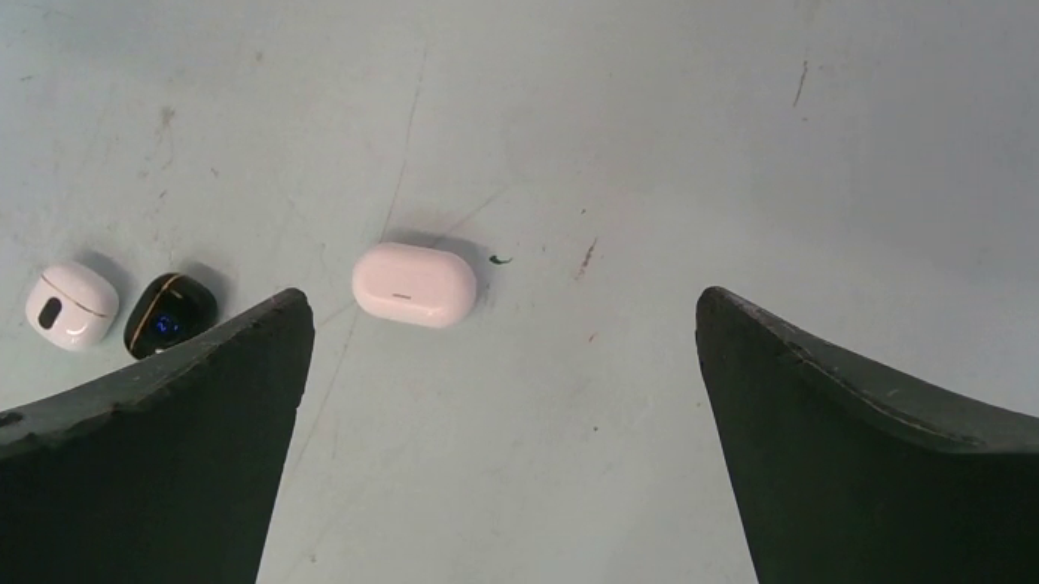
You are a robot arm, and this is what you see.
How long is it, the white charging case @ (411, 282)?
a: 23.5 cm
b: 12.4 cm
c: 44.5 cm
d: 6.6 cm
Answer:
d
Do you know how wide the white charging case @ (411, 282) is?
a: 4.0 cm
b: 8.0 cm
Answer:
a
